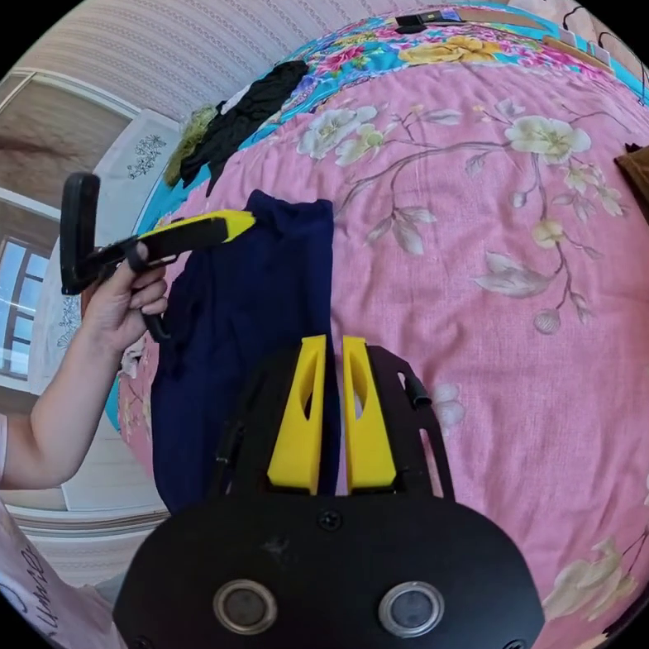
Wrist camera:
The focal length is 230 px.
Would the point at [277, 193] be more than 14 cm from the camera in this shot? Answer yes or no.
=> yes
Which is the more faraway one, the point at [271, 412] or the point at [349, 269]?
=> the point at [349, 269]
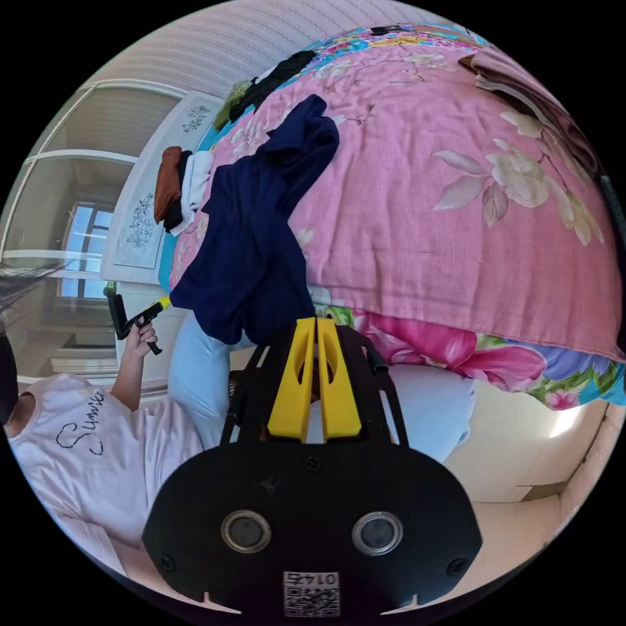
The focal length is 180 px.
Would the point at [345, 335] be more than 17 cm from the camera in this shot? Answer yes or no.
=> no
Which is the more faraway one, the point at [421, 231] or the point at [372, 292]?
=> the point at [372, 292]
